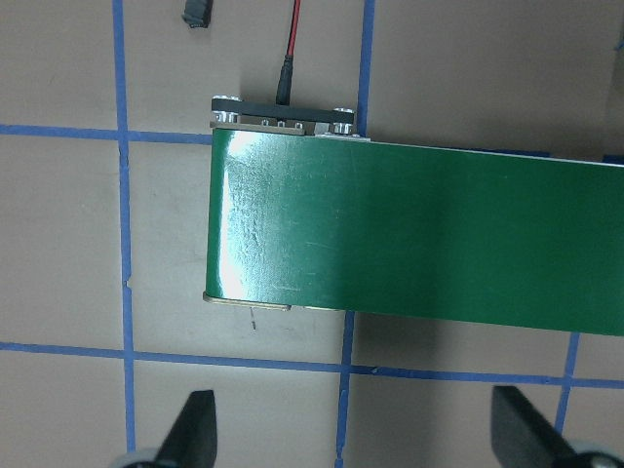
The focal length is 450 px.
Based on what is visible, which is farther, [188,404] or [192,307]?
[192,307]

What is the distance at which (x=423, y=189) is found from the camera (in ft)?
1.268

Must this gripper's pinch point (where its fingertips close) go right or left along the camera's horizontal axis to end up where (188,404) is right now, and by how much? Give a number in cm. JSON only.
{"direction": "left", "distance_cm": 5.0}

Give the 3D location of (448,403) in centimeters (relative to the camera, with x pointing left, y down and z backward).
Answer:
(-14.9, 18.5, -50.0)

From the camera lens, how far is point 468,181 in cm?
38.4

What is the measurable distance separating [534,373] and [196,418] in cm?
46.5

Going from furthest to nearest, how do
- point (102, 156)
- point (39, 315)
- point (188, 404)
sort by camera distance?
point (39, 315), point (102, 156), point (188, 404)

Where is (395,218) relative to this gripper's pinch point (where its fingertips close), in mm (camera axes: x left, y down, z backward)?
(-57, -72, -231)

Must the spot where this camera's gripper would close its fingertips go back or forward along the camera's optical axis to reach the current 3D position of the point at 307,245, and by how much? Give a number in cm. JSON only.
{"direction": "forward", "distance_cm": 23.7}

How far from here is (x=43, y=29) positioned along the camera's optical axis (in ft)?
1.434

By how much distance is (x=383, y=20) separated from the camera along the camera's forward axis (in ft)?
1.399

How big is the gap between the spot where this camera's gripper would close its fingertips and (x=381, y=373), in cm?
35.4

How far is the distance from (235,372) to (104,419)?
165mm

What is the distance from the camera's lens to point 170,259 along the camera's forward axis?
0.479m

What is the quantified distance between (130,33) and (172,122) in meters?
0.091

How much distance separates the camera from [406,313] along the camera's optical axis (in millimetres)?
404

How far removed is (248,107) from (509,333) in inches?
13.93

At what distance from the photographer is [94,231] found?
476mm

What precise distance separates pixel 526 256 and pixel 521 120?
140mm

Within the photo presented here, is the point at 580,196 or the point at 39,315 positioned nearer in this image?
the point at 580,196

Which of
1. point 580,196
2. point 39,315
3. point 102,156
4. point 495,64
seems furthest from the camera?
point 39,315

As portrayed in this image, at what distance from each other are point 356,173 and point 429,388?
26.5 centimetres

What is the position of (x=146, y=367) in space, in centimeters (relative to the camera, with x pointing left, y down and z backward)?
(18.7, 14.6, -50.4)

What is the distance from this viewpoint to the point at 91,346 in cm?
50.2

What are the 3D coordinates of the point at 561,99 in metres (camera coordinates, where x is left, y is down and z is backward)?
(-0.238, -0.131, -0.435)

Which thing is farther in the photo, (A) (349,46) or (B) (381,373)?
(B) (381,373)

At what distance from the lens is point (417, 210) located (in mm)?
390
